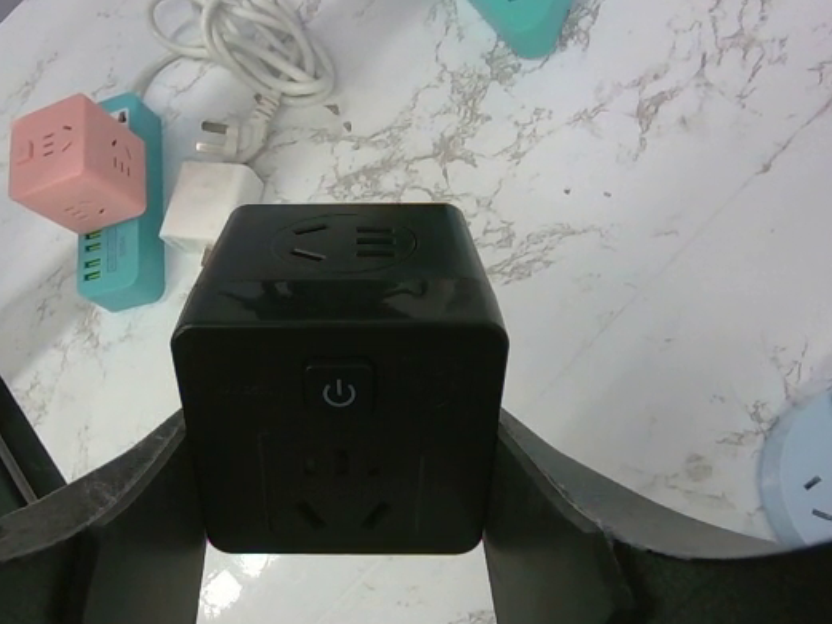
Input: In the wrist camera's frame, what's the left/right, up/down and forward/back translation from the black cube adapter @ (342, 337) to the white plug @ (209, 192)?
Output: Left by 3.7 in, then up by 3.6 in, then forward by 12.0 in
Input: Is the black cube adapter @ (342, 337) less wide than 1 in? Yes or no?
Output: No
